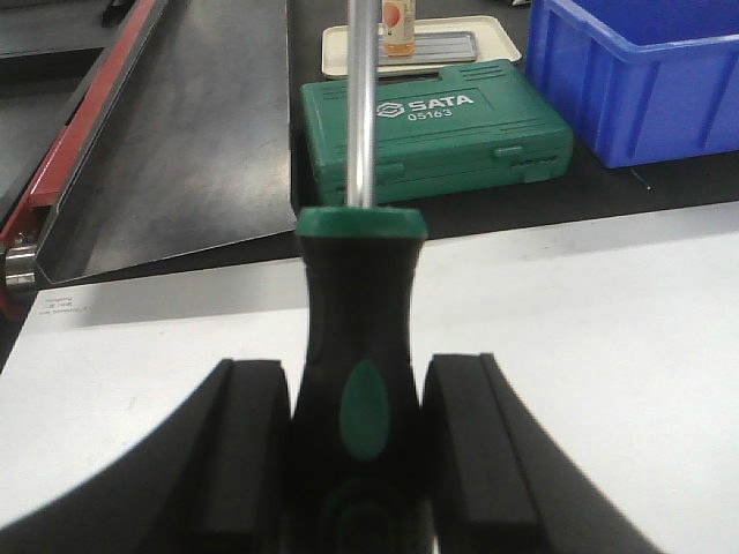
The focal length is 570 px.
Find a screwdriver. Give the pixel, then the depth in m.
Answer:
(360, 290), 0.103 m

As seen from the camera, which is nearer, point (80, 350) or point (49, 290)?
point (80, 350)

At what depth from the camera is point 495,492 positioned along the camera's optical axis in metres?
0.075

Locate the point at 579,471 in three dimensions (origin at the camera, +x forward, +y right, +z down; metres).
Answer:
(0.085, 0.033, 0.032)

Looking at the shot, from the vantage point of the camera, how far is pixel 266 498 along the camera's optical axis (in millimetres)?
80

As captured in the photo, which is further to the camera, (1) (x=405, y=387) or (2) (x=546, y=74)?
(2) (x=546, y=74)

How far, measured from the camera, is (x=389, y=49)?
1.135m

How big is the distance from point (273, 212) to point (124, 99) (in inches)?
20.01

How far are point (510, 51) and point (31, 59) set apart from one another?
116.7 cm

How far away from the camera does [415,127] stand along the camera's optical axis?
0.769 metres

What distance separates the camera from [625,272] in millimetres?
688

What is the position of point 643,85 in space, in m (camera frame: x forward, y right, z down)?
(0.706, 0.350, -0.204)

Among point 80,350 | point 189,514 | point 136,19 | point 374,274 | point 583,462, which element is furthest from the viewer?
point 136,19

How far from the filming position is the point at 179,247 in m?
0.673

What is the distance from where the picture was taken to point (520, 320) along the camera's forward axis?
64.2cm

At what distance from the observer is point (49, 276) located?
0.660m

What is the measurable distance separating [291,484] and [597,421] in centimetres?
51.2

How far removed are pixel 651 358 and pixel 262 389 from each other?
589 millimetres
